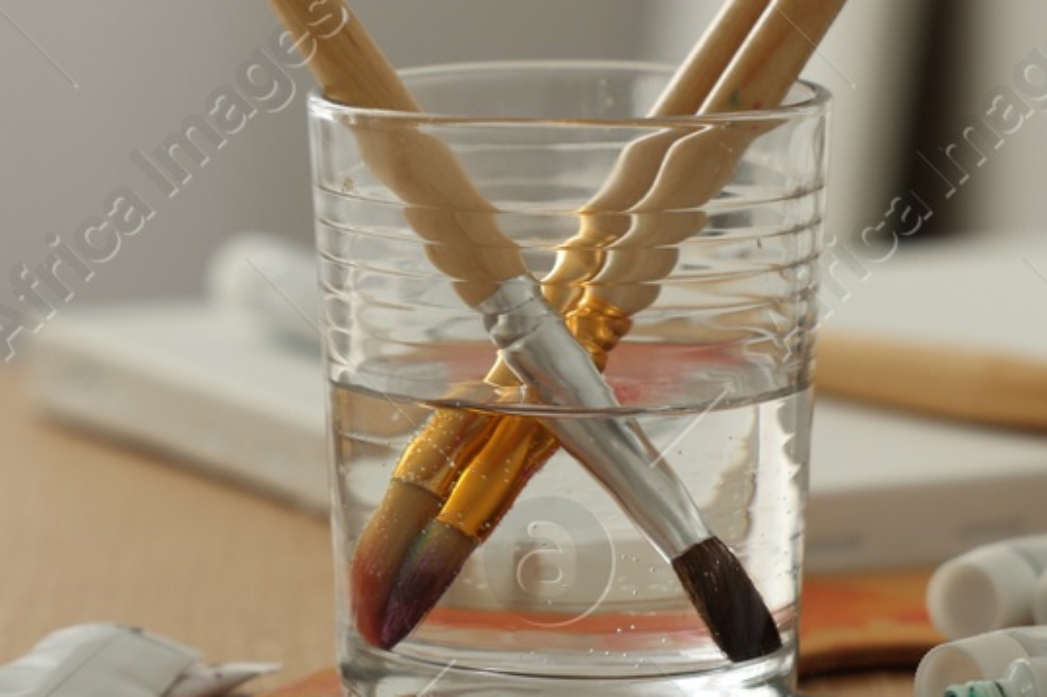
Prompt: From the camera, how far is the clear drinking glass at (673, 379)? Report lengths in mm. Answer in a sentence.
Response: From the lens, the clear drinking glass at (673, 379) is about 559 millimetres away.

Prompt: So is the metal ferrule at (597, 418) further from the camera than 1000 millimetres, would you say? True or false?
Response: false

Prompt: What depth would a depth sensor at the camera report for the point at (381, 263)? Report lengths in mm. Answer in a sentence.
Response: The image puts the point at (381, 263) at a depth of 567 millimetres.

